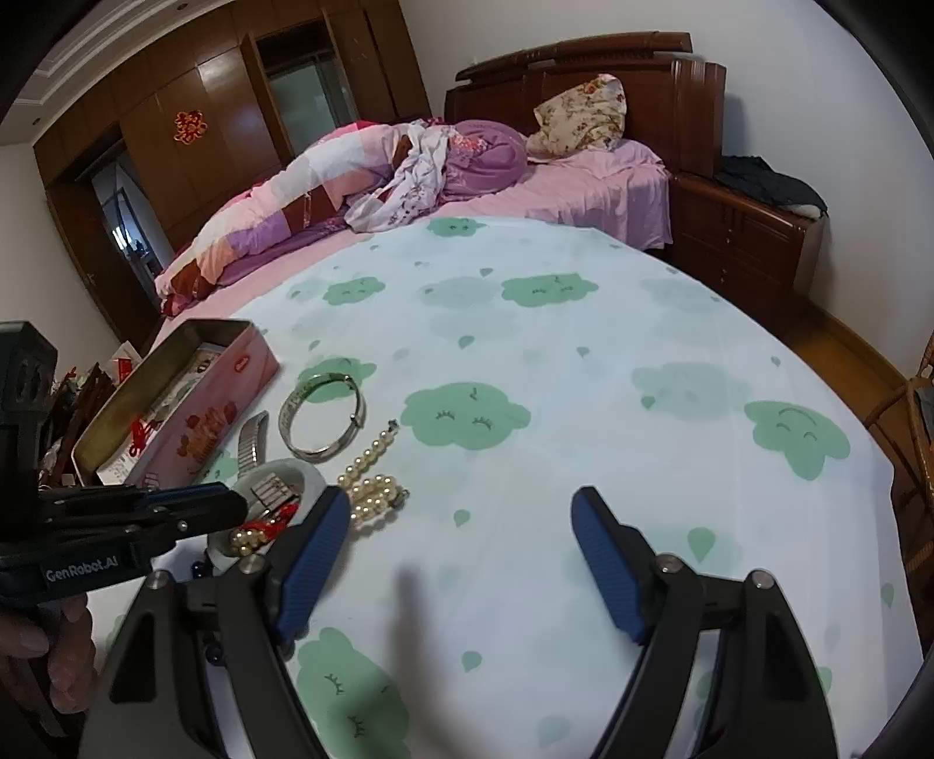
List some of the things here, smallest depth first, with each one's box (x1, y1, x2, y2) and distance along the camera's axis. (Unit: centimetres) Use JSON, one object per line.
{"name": "white bowl", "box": [207, 458, 327, 575], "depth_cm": 16.1}
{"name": "pearl necklace", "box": [336, 420, 409, 528], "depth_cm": 16.2}
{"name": "silver bangle bracelet", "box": [278, 373, 366, 464], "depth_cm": 23.0}
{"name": "floral pillow", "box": [527, 74, 626, 159], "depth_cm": 96.7}
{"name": "purple blanket", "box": [217, 215, 349, 287], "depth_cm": 99.5}

